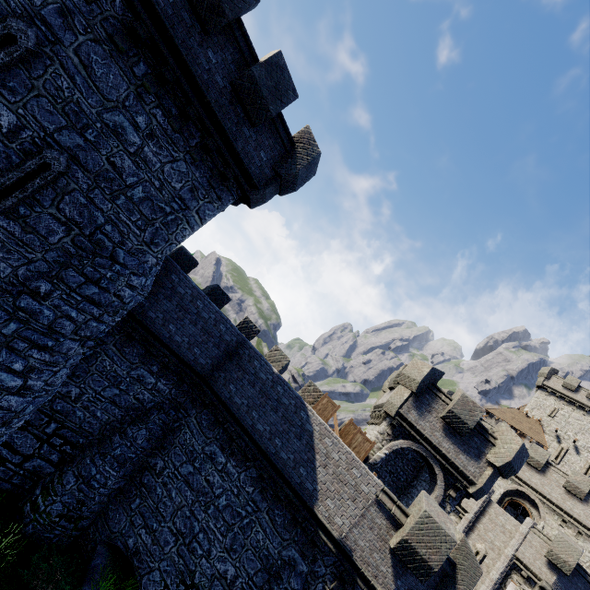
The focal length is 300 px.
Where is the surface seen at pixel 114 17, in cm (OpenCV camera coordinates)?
(-450, -693, 736)

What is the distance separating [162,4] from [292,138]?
488cm

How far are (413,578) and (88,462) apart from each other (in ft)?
43.2

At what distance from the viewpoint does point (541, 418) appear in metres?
38.3

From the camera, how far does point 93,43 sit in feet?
24.0

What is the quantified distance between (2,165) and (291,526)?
14.7m

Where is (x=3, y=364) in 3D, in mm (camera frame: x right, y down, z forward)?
(-7866, 1876, 7953)

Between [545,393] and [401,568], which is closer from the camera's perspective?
[401,568]

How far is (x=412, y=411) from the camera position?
16188 mm

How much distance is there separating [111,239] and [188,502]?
10875 millimetres

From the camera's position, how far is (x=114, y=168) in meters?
8.45

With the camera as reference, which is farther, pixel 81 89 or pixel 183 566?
pixel 183 566

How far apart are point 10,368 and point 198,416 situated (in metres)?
7.32

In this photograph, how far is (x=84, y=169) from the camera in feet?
26.5

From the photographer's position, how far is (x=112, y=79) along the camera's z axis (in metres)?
7.75

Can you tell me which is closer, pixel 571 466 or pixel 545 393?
pixel 571 466

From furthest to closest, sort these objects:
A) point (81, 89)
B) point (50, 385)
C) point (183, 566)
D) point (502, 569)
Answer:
point (502, 569) → point (183, 566) → point (50, 385) → point (81, 89)

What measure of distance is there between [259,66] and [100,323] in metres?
9.25

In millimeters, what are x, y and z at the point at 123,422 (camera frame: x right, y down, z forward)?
(-7504, 5572, 12875)

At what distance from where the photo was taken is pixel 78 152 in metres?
7.89

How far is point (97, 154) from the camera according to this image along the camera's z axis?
812 cm

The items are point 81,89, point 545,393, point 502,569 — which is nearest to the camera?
point 81,89

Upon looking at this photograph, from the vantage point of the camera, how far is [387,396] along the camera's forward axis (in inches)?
749
